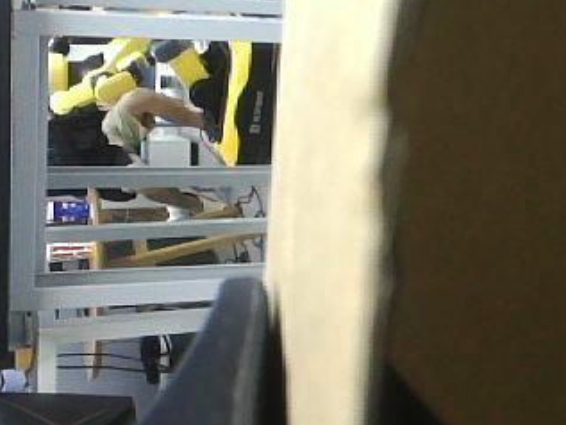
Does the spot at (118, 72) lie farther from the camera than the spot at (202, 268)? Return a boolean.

True

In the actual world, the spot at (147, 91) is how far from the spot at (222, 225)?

About 0.90 m

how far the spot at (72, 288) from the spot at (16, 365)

About 0.30 m

